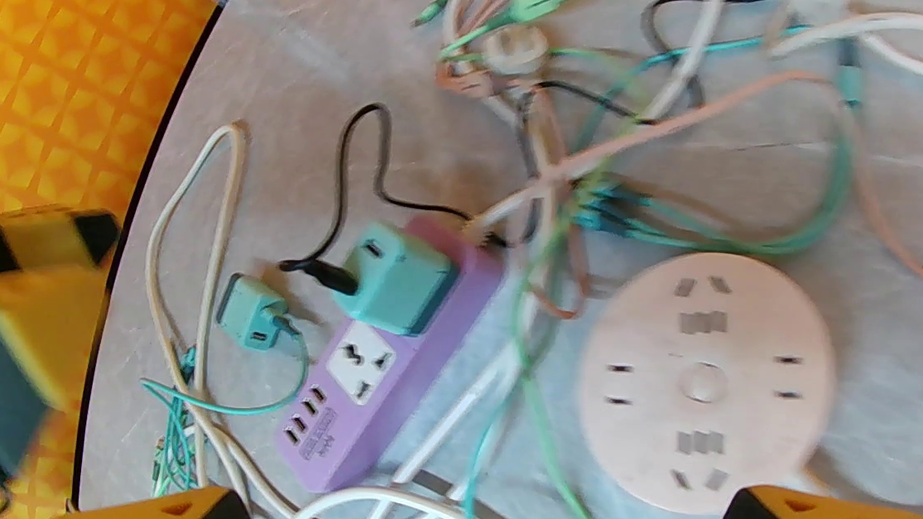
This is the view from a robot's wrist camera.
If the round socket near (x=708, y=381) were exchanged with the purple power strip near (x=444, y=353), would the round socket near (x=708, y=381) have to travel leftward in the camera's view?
yes
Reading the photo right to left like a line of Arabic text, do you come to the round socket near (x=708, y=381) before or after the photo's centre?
before
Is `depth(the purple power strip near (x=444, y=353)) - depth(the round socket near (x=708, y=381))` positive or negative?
positive
